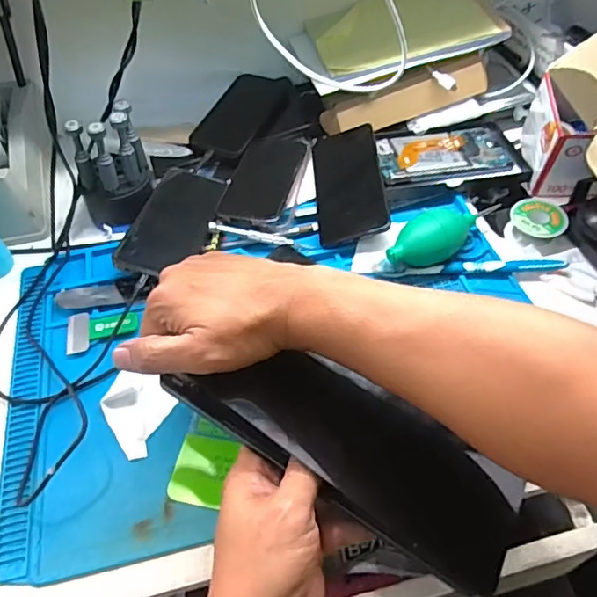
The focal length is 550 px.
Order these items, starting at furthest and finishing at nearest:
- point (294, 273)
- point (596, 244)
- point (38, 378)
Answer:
point (596, 244) → point (38, 378) → point (294, 273)

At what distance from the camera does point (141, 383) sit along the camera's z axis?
1.546 ft

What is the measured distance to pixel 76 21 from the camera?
0.62 metres

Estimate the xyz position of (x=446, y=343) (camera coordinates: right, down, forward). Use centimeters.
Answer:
(8.4, 2.5, 31.5)

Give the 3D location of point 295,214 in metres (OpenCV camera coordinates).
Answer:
(-0.003, -0.092, 0.592)

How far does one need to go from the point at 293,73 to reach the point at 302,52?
5.5 cm

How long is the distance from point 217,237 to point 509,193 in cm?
33.6

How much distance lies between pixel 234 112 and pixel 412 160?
0.797 ft

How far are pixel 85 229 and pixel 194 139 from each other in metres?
0.18

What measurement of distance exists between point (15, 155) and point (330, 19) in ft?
1.38

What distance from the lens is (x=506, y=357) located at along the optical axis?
0.979ft

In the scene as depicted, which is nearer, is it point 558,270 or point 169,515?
point 169,515

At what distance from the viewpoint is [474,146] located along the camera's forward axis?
2.105ft

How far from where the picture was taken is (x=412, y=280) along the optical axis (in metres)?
0.55

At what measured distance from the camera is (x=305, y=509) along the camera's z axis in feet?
1.07

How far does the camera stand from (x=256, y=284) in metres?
0.36

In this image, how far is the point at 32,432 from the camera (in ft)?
1.48

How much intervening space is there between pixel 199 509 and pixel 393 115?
49.9 centimetres

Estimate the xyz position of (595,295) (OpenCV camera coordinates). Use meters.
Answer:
(0.278, -0.003, 0.520)

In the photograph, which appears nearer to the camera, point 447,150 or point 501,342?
point 501,342

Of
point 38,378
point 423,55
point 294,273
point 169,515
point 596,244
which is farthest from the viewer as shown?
point 423,55

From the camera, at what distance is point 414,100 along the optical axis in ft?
2.19
